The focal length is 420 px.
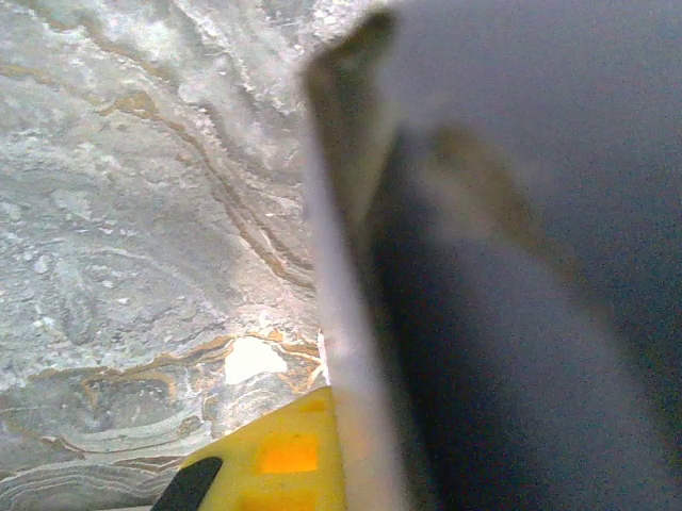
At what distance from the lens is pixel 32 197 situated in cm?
11.7

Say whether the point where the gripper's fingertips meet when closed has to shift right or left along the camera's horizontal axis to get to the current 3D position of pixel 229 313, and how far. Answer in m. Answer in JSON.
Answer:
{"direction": "left", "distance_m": 0.041}

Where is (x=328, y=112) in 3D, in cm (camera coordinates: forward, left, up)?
(13.6, 0.6, 4.7)

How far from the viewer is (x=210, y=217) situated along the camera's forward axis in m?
0.132

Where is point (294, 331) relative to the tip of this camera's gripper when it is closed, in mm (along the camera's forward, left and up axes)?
(60, 20, 8)

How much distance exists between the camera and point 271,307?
0.147m

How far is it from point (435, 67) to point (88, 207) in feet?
0.393

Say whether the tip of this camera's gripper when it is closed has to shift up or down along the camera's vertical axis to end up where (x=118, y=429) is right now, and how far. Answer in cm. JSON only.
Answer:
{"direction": "down", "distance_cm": 2.6}

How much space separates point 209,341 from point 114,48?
0.305 ft

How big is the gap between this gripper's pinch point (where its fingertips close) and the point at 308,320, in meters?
0.063

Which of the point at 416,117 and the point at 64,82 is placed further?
the point at 416,117

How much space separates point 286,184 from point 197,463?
0.301ft

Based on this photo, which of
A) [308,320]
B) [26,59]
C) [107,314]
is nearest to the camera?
[26,59]

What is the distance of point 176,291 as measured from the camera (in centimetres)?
13.6

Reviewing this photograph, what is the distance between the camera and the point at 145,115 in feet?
0.390

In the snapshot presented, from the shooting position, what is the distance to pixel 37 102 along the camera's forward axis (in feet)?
0.363

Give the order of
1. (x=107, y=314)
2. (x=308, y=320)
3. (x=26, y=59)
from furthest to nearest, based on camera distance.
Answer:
(x=308, y=320) → (x=107, y=314) → (x=26, y=59)

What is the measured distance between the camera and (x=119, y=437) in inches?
5.74

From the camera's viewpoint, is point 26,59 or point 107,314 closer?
point 26,59

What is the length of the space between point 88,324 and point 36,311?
0.015 metres

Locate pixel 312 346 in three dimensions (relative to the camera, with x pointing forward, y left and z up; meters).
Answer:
(0.156, 0.012, -0.034)

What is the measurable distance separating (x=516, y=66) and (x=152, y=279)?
0.145 meters

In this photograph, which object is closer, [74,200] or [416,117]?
[74,200]

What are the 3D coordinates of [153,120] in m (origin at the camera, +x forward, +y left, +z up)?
(0.120, 0.055, 0.039)

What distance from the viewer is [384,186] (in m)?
0.151

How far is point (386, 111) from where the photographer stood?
144 mm
